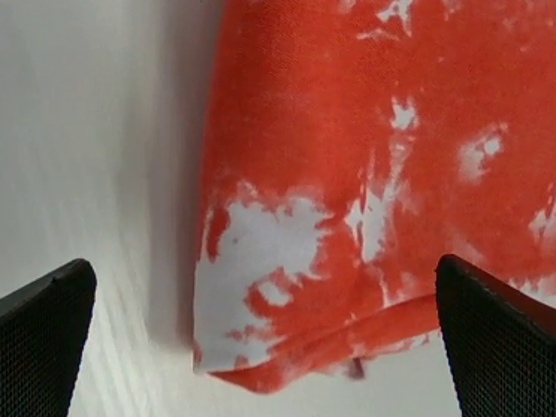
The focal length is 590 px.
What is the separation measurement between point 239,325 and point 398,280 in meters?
0.069

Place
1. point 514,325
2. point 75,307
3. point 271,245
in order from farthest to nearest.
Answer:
point 271,245, point 75,307, point 514,325

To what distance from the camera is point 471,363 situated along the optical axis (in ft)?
0.408

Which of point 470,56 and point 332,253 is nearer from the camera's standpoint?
point 332,253

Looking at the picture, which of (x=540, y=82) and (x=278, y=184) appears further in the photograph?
(x=540, y=82)

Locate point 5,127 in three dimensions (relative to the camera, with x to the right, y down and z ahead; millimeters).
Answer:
(-83, -25, 175)

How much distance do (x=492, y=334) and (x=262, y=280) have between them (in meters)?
0.092

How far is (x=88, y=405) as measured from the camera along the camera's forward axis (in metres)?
0.201

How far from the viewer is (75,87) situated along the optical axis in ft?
0.614

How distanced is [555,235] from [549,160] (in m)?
0.038

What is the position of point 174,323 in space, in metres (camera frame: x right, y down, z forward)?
(-0.039, 0.043, 0.218)

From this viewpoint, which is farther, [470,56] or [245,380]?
[470,56]

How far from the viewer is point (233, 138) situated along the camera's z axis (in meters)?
0.189

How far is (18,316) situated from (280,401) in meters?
0.170

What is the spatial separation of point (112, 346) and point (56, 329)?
0.284ft

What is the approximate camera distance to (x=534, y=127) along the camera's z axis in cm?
27.0

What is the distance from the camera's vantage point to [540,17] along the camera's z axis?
0.254 meters

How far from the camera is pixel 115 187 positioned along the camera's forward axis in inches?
7.84

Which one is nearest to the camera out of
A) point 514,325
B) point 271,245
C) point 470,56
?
point 514,325

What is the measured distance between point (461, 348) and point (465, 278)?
0.054 ft

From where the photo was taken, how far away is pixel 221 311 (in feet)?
0.633

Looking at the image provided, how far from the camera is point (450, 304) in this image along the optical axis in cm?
13.8

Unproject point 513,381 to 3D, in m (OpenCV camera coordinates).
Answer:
(0.041, 0.030, 0.103)
